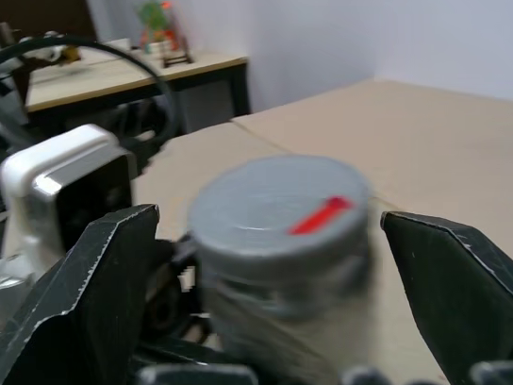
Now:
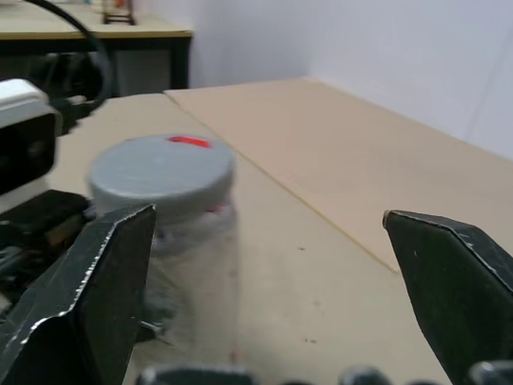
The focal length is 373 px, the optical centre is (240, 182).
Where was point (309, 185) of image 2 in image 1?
[403, 191]
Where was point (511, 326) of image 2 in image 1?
on the gripper
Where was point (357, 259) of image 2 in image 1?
hidden
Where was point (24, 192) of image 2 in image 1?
hidden
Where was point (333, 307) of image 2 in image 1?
hidden
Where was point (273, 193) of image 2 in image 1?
hidden
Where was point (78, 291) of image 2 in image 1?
on the gripper
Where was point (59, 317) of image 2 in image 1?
on the gripper
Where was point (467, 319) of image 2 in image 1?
on the gripper
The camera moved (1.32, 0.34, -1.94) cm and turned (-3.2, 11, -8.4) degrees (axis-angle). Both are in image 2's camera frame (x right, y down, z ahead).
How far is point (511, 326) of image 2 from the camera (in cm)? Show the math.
Match in image 1: it moves with the camera, so can't triangulate
Estimated depth ≈ 6.0 cm
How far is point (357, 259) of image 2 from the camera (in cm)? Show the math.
Match in image 1: hidden, so can't triangulate
Estimated depth ≈ 34.9 cm
